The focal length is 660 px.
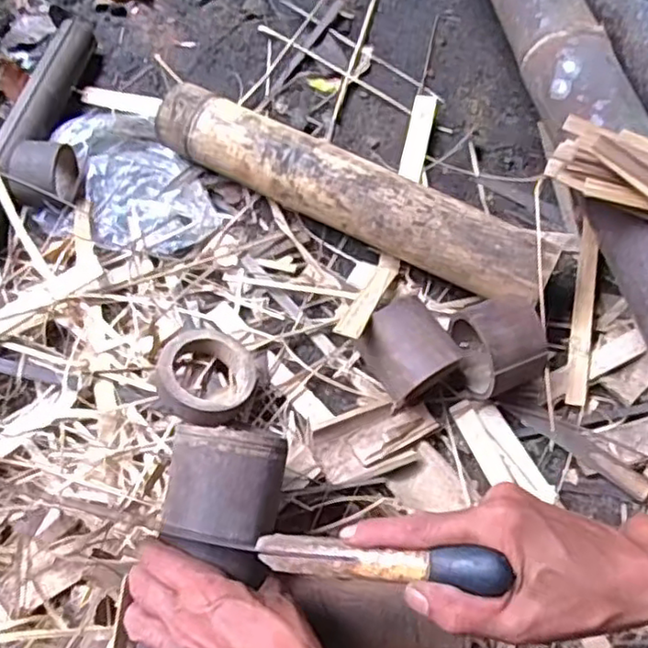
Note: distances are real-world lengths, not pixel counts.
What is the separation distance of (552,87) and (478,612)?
0.528 meters

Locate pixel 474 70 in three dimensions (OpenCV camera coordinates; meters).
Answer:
(0.189, -0.317, 0.827)

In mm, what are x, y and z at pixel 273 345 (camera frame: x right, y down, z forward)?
(-49, 21, 645)

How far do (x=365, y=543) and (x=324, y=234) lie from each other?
1.384 ft

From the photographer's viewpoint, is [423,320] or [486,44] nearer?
[423,320]

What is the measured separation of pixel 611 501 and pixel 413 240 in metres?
0.300

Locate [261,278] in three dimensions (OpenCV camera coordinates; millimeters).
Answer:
(-65, -47, 685)

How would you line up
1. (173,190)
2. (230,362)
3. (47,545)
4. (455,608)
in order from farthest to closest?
(173,190), (230,362), (47,545), (455,608)

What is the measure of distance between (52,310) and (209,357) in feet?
0.502

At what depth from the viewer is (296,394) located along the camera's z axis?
2.070ft

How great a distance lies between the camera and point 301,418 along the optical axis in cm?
62.3

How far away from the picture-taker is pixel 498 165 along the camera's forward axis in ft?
2.525

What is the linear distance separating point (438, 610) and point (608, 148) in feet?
1.316

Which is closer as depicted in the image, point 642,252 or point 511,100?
point 642,252

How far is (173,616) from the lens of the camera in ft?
1.349

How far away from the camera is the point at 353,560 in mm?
359

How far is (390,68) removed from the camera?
82.8cm

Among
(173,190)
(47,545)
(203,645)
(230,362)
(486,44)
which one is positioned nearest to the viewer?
(203,645)

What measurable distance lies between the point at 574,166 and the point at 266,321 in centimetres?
32.0

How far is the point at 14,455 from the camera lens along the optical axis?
57.2 cm

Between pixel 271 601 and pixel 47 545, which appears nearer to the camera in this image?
pixel 271 601

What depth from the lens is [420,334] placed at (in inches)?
23.10

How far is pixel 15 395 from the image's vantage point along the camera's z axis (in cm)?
61.4
